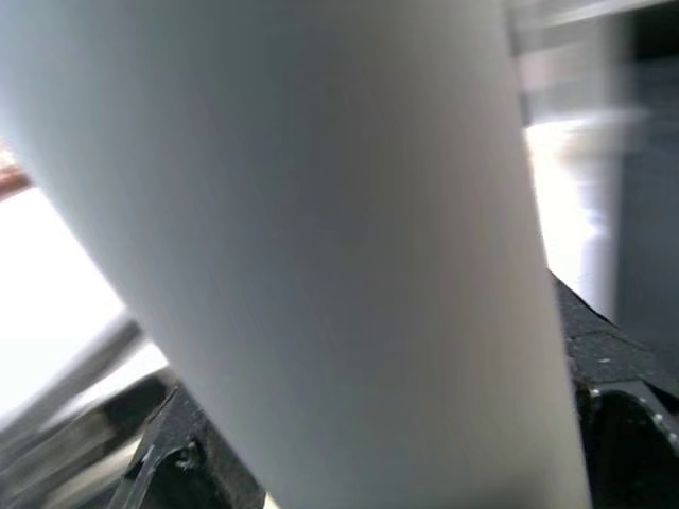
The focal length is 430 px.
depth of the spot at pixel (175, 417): 6.6 cm.
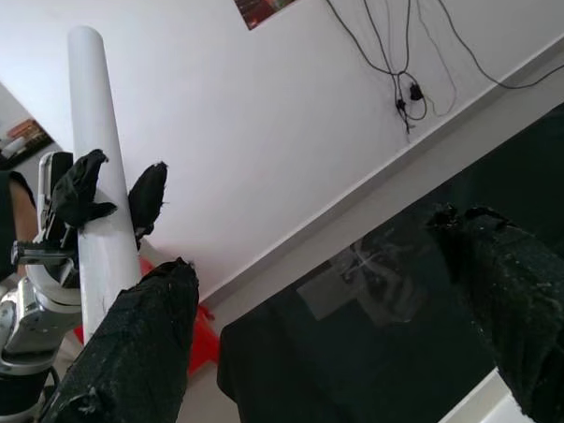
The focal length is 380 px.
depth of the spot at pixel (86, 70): 30.6 cm.
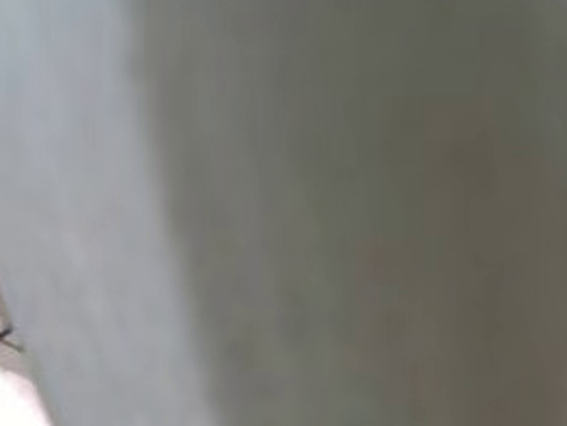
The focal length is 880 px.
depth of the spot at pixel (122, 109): 5.0 cm.
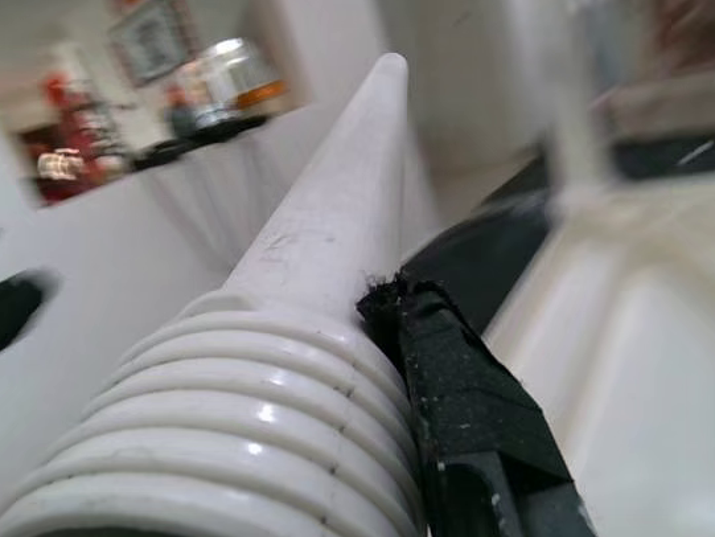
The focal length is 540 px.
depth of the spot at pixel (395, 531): 6.3 cm.
